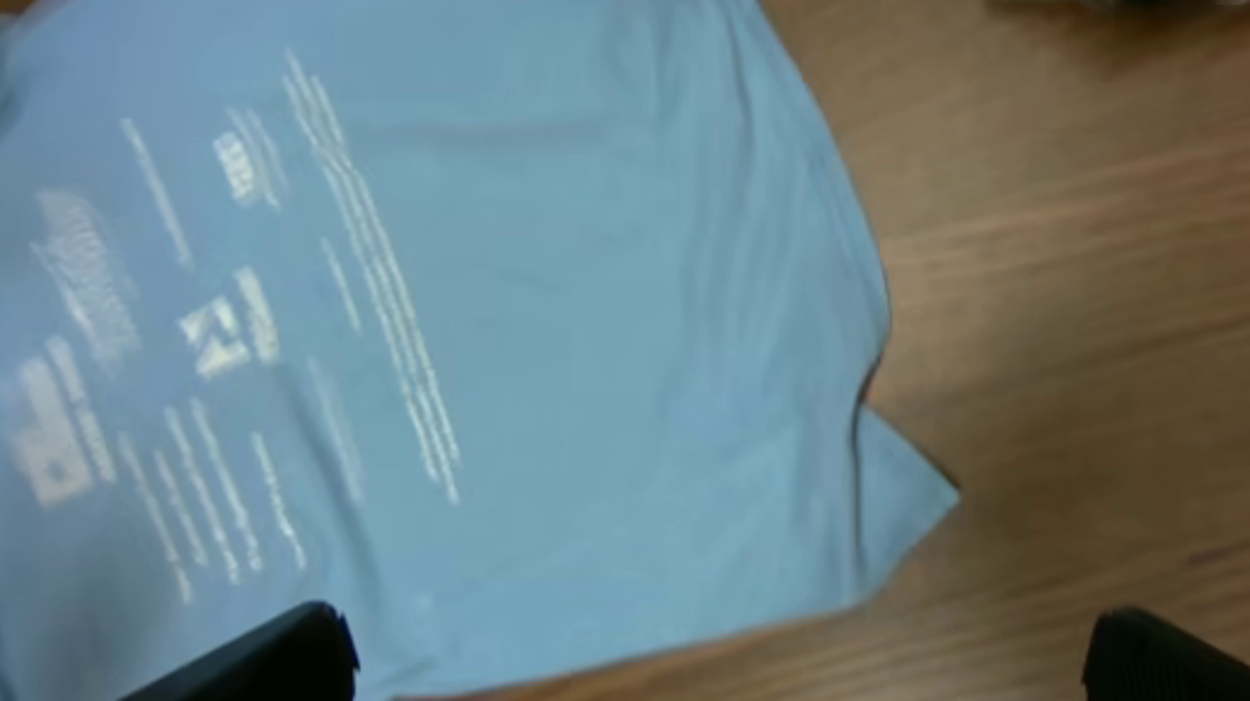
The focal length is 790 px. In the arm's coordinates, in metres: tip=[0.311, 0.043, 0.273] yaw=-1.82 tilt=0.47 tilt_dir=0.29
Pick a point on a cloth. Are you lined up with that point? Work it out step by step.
Cloth: at (421, 291)
Spot straight below the gripper: (870, 418)
Error right in the picture ~ -0.241 m
Error up in the picture ~ 0.060 m
Picture right, in the arm's axes = (cos(yaw), sin(yaw)) = (cos(-1.82), sin(-1.82)) = (-0.247, -0.969)
Picture up, in the arm's axes = (-sin(yaw), cos(yaw)) = (0.969, -0.247)
Move = error right * picture right + error up * picture up = -0.241 * (-0.247, -0.969) + 0.060 * (0.969, -0.247) = (0.118, 0.219) m
Target = tip + move = (0.311, 0.043) + (0.118, 0.219) = (0.429, 0.262) m
Distance to move = sqrt(0.118**2 + 0.219**2) = 0.249 m
Lined up (within 0.02 m)? 0.249 >= 0.02, so no
